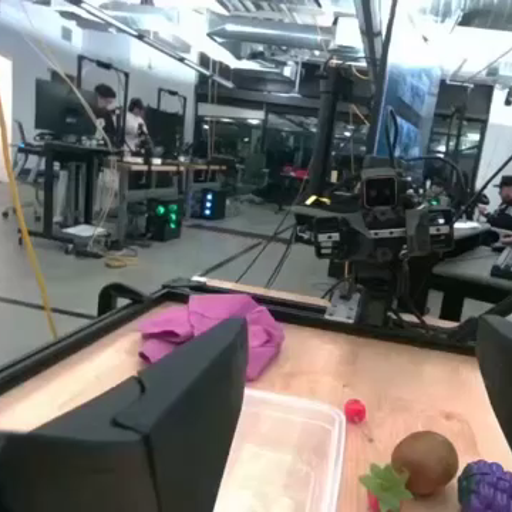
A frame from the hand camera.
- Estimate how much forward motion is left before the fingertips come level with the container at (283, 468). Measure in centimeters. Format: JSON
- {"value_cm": 22.6}
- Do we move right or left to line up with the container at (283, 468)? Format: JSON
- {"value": "left"}
